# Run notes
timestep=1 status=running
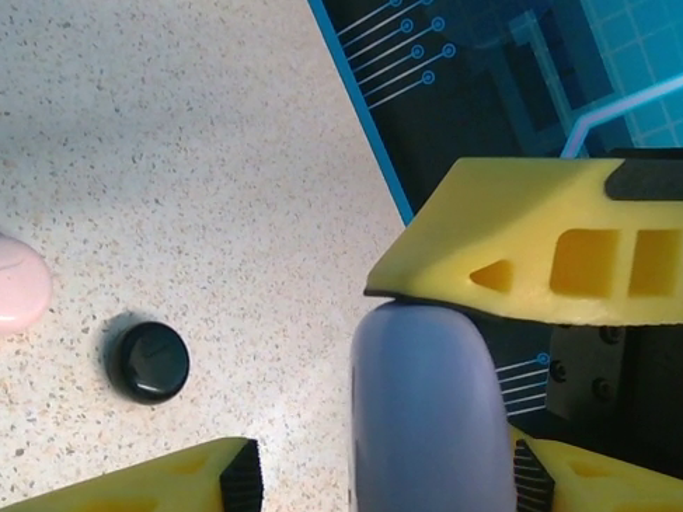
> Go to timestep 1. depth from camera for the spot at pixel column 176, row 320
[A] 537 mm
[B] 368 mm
B
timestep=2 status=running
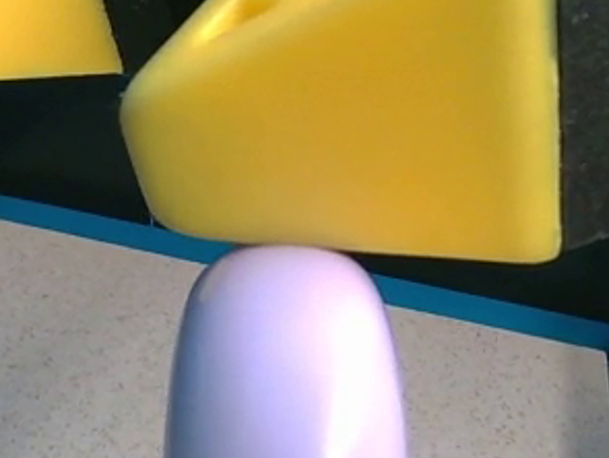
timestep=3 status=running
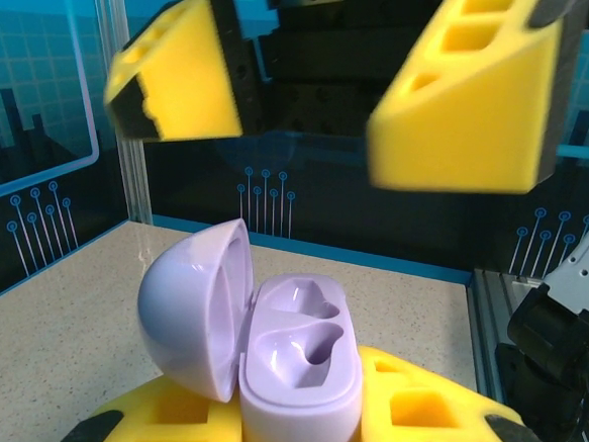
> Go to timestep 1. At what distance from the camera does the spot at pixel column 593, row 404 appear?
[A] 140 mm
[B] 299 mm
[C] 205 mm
A
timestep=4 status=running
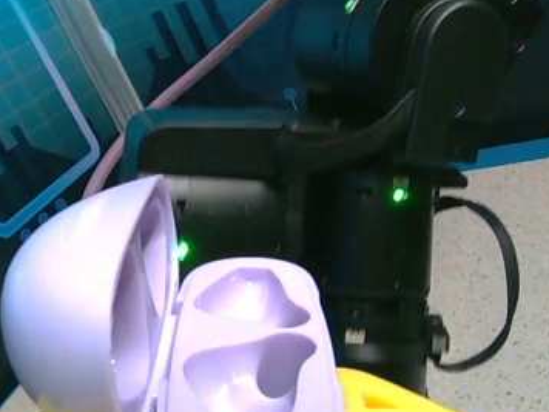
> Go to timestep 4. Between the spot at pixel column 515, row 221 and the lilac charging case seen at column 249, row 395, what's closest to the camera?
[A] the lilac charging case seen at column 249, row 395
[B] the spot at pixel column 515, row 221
A
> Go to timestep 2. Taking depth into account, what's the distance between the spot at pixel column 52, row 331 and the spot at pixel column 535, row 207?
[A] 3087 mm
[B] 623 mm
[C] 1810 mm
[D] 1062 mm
B
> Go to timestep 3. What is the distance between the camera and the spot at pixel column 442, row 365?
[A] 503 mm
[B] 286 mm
A
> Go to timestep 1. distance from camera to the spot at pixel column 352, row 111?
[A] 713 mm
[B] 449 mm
A
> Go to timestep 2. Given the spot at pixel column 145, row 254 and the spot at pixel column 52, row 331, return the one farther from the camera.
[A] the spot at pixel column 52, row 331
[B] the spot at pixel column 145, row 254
B
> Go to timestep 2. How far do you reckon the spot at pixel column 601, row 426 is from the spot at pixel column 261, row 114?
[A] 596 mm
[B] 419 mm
A
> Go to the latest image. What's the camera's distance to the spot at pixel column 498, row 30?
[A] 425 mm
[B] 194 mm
B
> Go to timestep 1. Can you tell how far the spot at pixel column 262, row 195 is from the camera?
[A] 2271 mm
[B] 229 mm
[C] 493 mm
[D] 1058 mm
C
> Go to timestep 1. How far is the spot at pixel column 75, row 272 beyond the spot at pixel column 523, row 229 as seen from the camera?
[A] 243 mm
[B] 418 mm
A
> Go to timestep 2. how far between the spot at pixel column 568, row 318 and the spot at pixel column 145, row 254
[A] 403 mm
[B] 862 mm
A
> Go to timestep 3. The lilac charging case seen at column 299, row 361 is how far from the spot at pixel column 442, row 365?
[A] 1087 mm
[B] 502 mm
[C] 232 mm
B
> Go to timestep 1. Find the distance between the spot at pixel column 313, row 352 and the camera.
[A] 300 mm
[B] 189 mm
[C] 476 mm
C
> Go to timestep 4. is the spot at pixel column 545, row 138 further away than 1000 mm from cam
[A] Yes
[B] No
B
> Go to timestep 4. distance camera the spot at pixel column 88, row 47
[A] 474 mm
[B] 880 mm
B
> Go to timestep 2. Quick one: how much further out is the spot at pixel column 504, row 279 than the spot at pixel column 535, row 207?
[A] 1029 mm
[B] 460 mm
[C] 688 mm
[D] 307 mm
C
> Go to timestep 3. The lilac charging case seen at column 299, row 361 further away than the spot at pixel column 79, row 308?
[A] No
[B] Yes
A
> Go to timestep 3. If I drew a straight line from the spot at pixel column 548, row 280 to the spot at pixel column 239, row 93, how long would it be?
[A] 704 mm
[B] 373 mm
B
